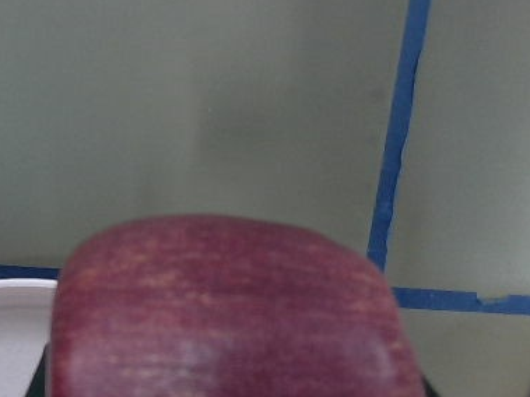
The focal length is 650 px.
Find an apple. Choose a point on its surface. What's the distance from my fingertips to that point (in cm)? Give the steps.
Where the fingertips would meet: at (222, 374), depth ≈ 15.9 cm
Apple: at (237, 393), depth ≈ 11.4 cm
Ahead = object depth - fingertip depth = 11.4 - 15.9 = -4.5 cm
Right of the fingertips ≈ -0.1 cm
Down from the fingertips ≈ -0.8 cm
Distance = sqrt(ahead^2 + right^2 + down^2) = sqrt((-4.5)^2 + (-0.1)^2 + (-0.8)^2) = 4.6 cm
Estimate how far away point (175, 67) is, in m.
0.27
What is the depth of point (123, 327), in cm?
12.4
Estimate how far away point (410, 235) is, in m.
0.30
